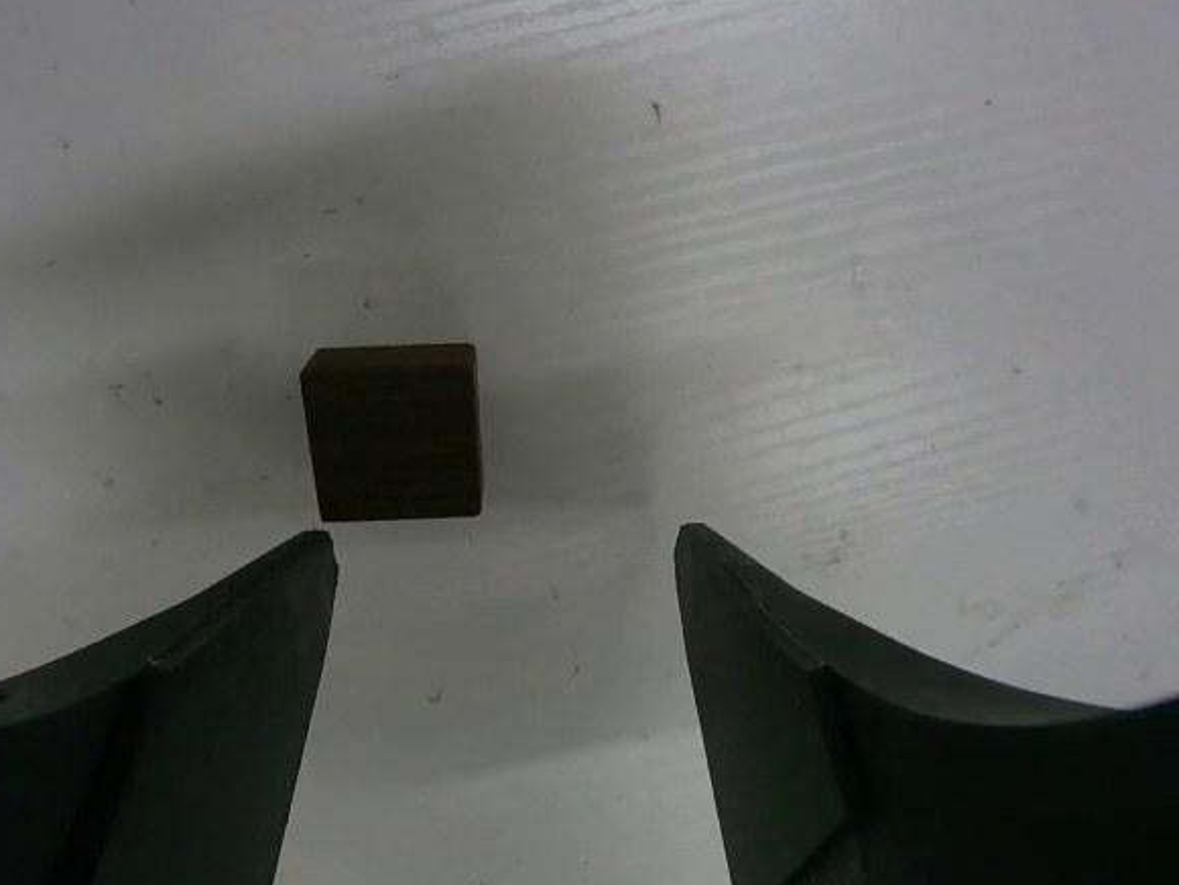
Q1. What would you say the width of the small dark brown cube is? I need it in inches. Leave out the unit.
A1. 1.2

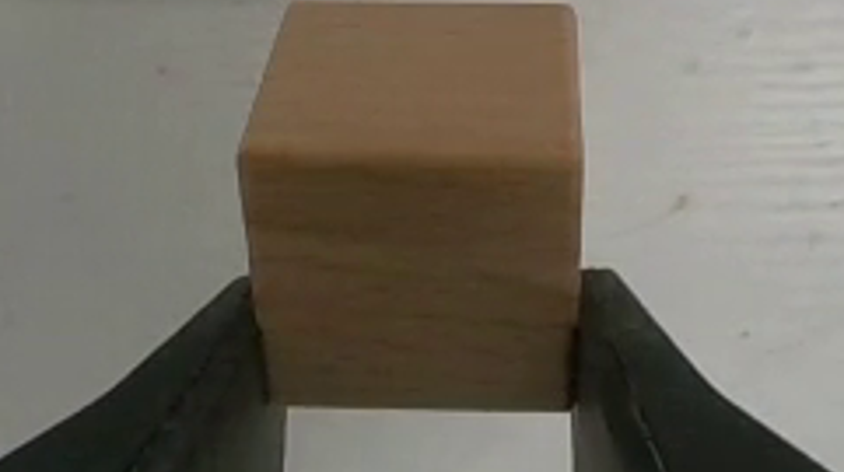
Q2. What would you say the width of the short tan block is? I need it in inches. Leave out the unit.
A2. 1.2

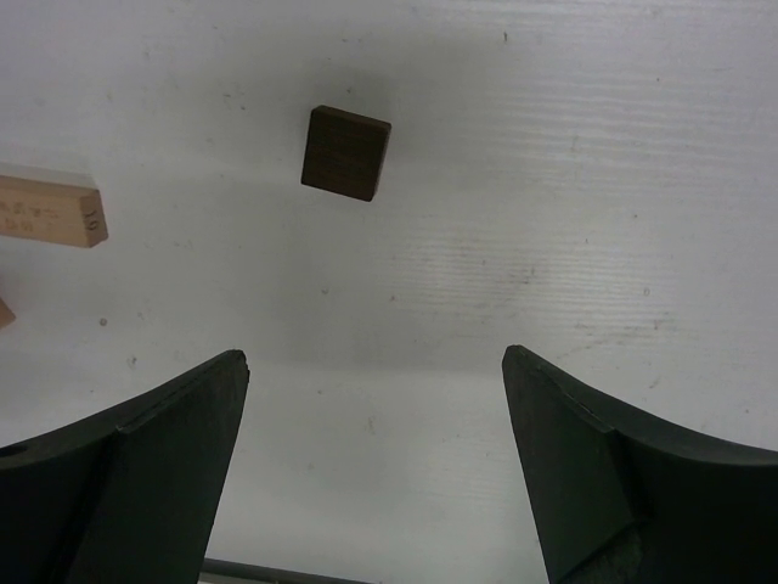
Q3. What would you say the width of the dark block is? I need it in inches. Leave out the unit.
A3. 1.2

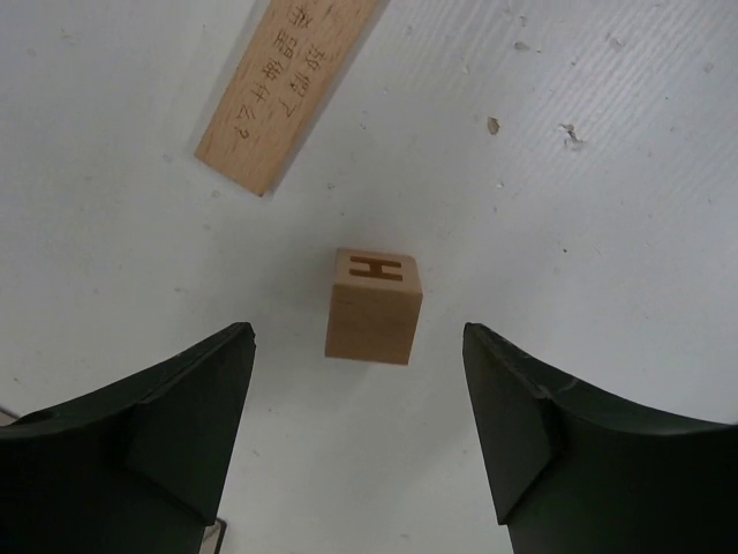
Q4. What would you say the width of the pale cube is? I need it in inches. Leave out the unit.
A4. 1.2

